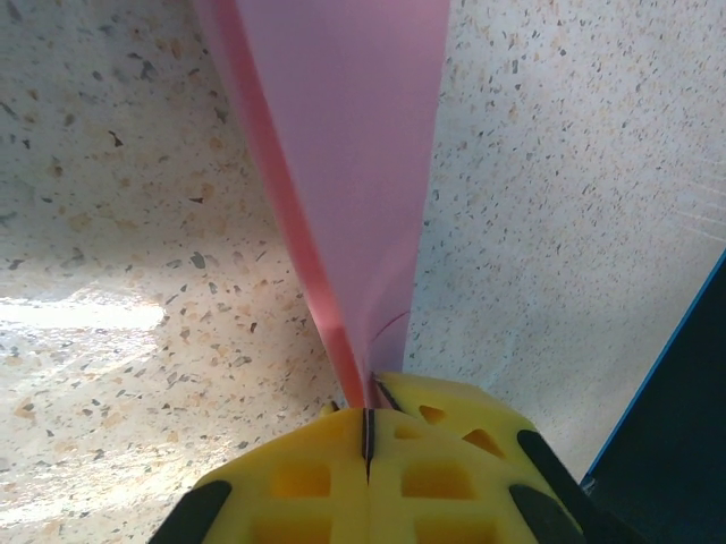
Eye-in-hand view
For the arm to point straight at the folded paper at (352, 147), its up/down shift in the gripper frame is 0.047 meters up.
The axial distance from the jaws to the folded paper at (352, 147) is 0.061 meters.
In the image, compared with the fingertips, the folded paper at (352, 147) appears higher.
